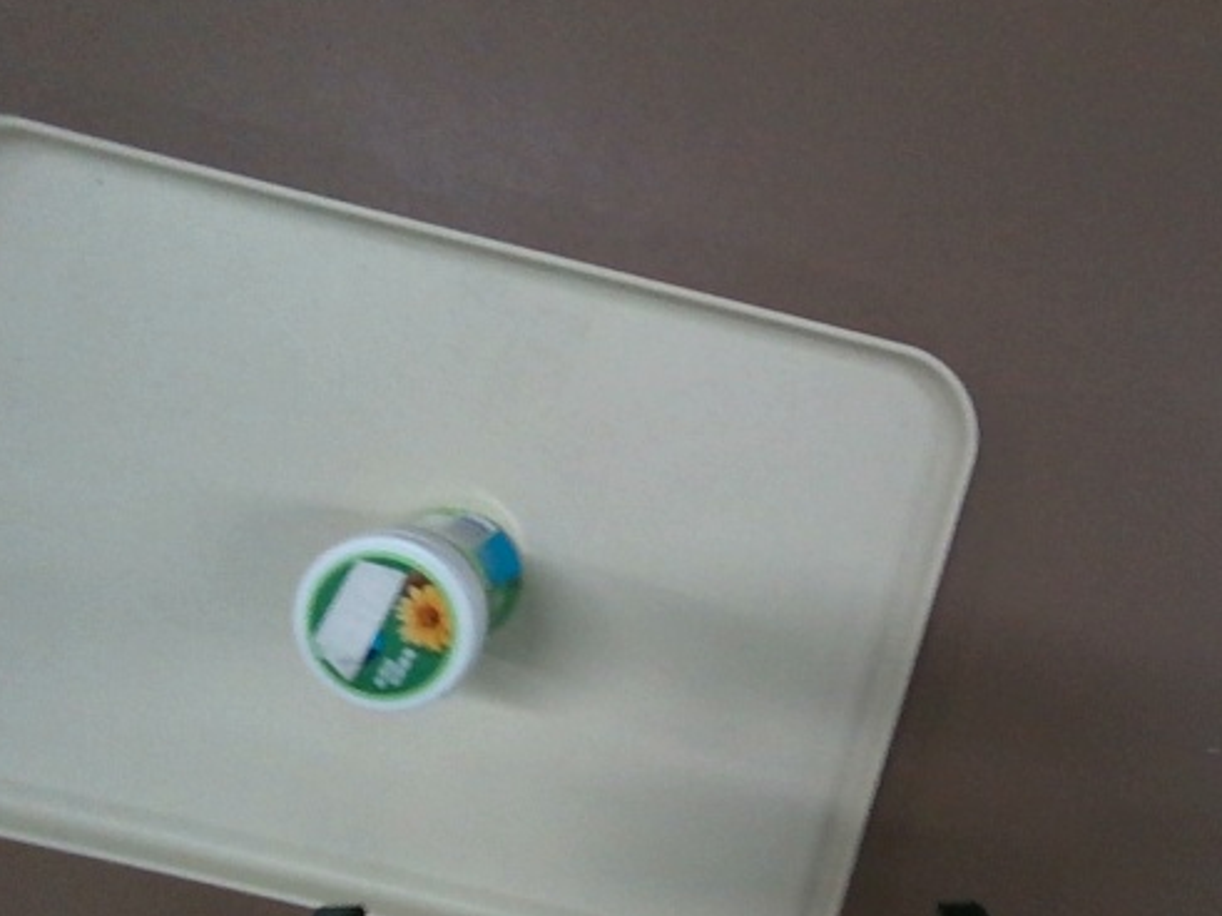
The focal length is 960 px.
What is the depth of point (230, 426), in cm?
35.5
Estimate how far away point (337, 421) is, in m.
0.355
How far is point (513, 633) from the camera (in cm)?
37.1
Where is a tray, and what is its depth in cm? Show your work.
Pixel: (192, 374)
Edges: (297, 899), (467, 235)
Apparent span = sqrt((467 - 297)^2 + (899 - 235)^2) = 685 px
Actual span: about 27.2 cm
Depth = focal length * actual span / apparent span = 960 * 27.2 / 685 = 38.1 cm
